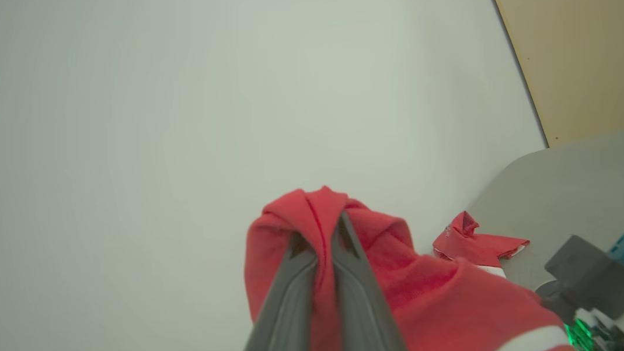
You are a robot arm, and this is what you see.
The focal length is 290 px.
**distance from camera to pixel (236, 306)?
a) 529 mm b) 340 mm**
a)

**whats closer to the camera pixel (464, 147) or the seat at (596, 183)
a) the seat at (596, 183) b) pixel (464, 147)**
a)

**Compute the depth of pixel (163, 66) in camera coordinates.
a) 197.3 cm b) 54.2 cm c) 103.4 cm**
b)

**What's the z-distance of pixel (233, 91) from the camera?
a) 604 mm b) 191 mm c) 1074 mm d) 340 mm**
a)

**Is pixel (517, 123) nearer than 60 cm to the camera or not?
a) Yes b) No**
b)

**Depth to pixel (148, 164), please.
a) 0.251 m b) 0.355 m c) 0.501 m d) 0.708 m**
c)

